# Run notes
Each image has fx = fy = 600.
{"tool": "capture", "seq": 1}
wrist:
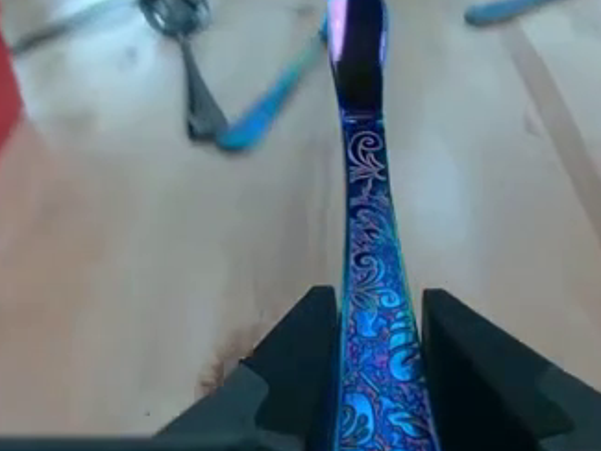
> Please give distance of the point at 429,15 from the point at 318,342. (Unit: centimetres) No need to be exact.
34
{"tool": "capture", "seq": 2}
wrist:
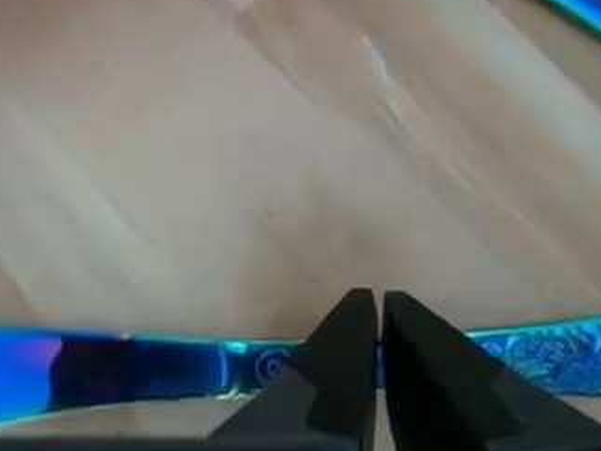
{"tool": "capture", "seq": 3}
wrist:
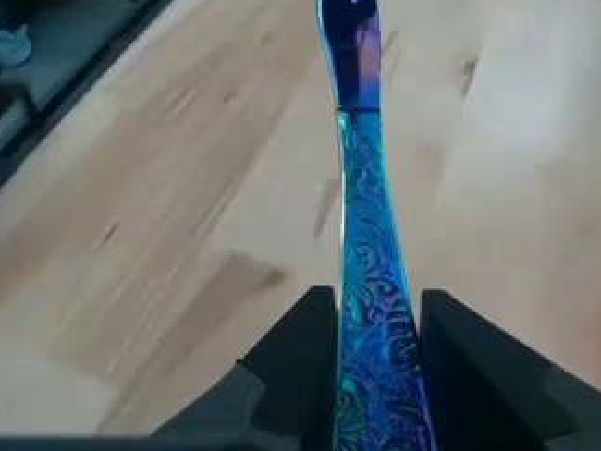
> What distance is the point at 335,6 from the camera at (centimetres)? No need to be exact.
14
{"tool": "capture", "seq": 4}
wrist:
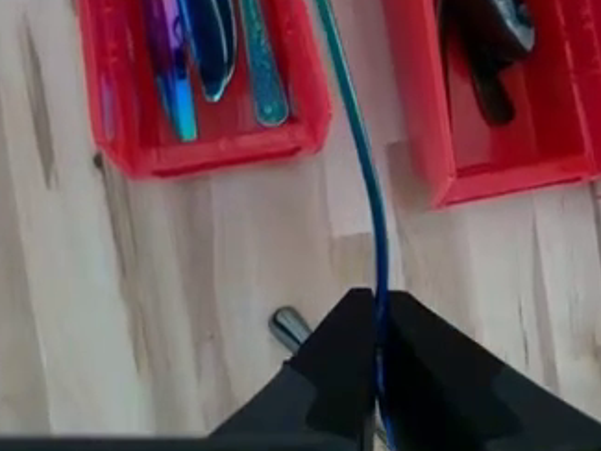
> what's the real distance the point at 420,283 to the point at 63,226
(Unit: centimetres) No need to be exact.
21
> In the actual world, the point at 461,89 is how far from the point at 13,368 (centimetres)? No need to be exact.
31
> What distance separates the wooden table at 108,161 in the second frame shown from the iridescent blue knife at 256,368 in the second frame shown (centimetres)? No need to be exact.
5
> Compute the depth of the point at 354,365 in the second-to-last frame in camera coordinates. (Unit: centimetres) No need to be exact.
9
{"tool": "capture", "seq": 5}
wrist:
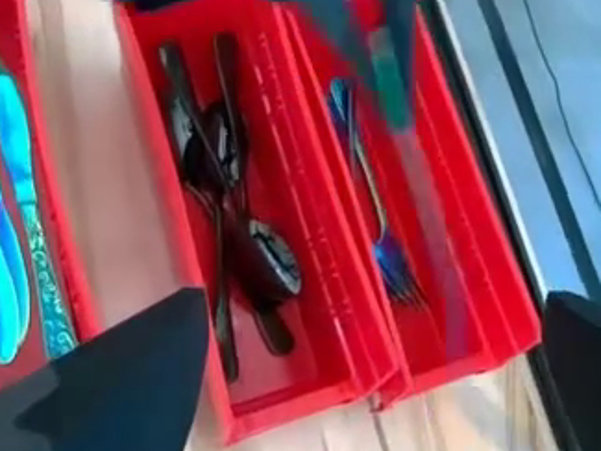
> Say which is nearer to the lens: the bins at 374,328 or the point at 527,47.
bins at 374,328
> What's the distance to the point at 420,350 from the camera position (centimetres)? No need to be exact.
46
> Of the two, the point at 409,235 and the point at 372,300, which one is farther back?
point at 409,235
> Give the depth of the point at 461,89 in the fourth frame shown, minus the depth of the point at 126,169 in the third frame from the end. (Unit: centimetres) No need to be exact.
8
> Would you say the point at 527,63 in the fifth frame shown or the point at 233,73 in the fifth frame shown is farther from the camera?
point at 527,63 in the fifth frame shown
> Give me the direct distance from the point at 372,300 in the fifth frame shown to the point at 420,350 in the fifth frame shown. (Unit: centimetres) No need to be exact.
13
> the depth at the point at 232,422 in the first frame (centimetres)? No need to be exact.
6
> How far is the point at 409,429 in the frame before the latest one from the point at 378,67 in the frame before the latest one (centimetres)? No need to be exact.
31
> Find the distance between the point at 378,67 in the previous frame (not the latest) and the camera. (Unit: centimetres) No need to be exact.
36
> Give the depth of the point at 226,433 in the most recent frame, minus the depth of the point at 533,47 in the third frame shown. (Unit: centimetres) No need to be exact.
-6
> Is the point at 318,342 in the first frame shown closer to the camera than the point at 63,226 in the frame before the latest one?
yes
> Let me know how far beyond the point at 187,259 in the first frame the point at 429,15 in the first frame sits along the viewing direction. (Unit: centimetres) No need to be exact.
16
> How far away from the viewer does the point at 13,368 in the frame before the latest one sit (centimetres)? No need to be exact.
36
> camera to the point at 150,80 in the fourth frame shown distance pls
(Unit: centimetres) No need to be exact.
35
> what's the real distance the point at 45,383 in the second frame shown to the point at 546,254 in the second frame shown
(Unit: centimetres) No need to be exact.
10
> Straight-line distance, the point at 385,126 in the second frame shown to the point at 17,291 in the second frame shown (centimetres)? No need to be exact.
8
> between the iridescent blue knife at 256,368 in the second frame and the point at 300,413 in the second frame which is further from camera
iridescent blue knife at 256,368 in the second frame
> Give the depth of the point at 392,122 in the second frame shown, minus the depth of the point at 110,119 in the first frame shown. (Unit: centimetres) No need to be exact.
-18
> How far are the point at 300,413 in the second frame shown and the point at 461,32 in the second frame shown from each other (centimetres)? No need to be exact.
10
